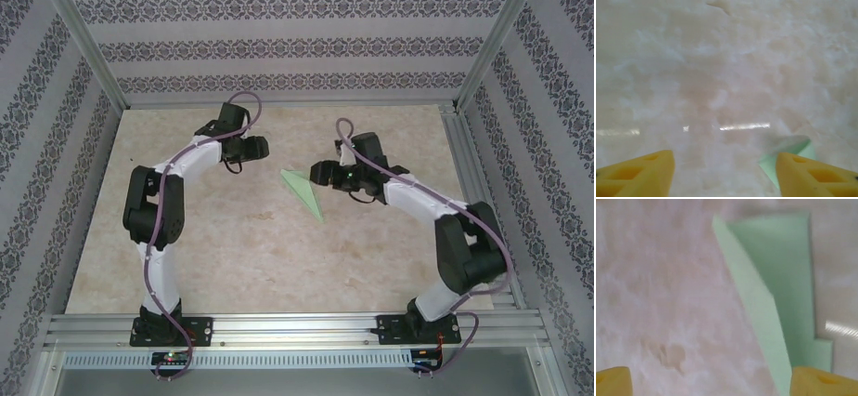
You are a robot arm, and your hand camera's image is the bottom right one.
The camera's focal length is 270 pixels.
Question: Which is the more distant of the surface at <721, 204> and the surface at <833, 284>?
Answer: surface at <721, 204>

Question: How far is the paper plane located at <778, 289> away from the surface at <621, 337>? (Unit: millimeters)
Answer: 217

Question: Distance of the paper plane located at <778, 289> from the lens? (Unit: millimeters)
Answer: 219

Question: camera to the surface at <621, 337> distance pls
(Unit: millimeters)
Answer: 334

